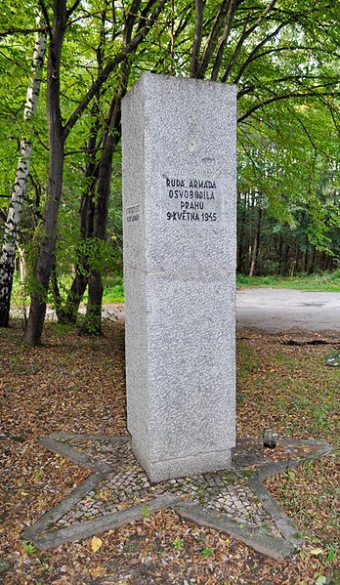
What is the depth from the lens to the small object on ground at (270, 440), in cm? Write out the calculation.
Opposite edges: (270, 428), (270, 449)
Physical size across the view ≈ 17.6 cm
Size in the image = 449 - 428 = 21 px
Focal length ≈ 480 px
Distance from the camera = focal length × physical size / size in the image = 480 × 17.6 / 21 = 402.3 cm
